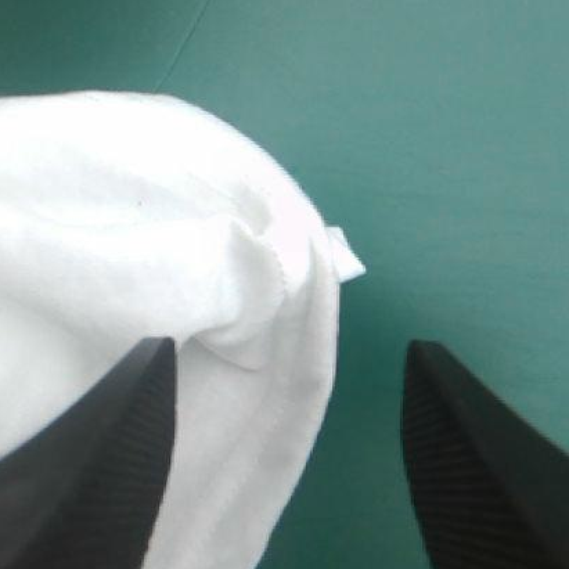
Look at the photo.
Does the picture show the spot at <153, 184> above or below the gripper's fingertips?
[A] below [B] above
[B]
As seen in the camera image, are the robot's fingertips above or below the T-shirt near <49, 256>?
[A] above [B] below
[B]
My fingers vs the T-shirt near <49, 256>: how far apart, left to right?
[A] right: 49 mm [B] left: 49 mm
[B]
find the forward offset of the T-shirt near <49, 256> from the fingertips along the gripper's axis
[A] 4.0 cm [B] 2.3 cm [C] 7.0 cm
[B]
